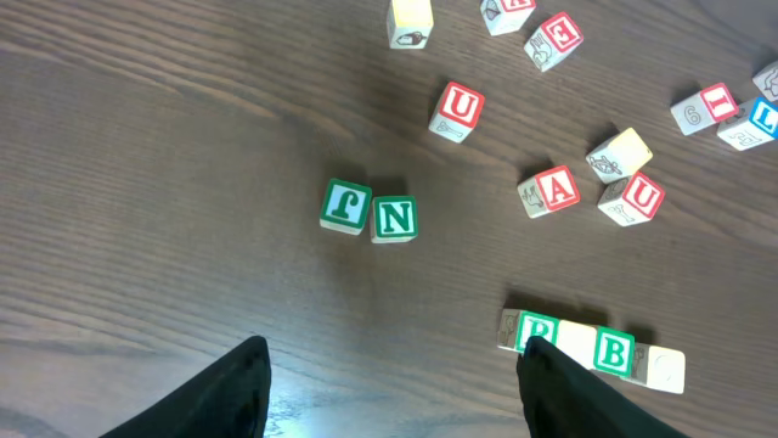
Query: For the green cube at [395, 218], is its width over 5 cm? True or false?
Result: false
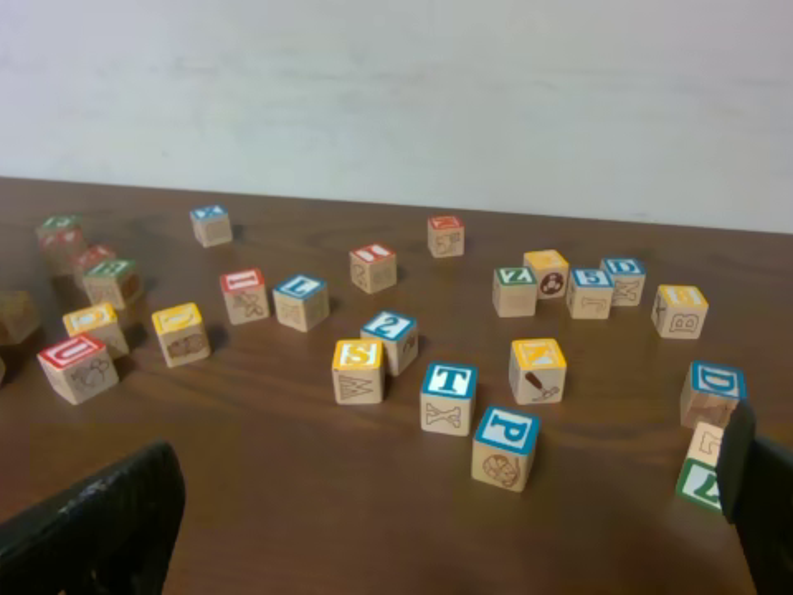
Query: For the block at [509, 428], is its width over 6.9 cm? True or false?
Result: false
